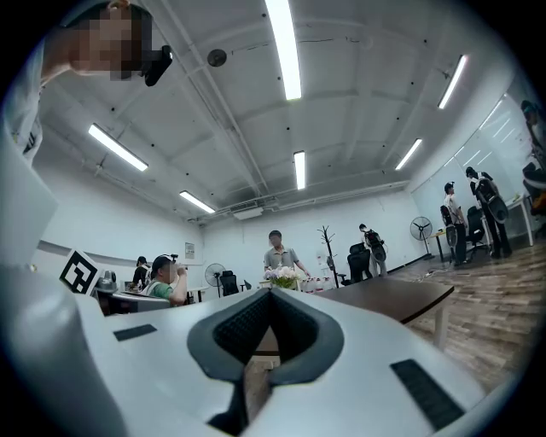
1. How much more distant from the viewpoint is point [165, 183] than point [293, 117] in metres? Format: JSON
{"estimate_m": 0.44}
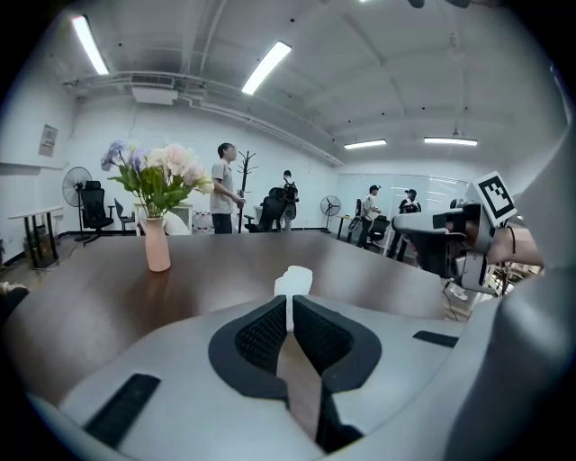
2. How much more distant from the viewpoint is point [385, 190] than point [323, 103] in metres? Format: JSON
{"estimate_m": 0.91}
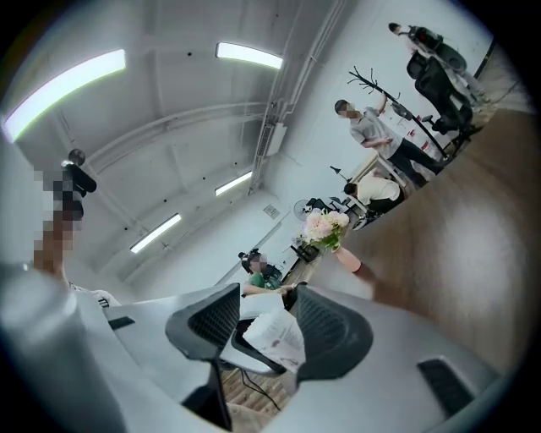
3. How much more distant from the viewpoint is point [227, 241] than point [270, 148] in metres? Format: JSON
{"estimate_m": 0.65}
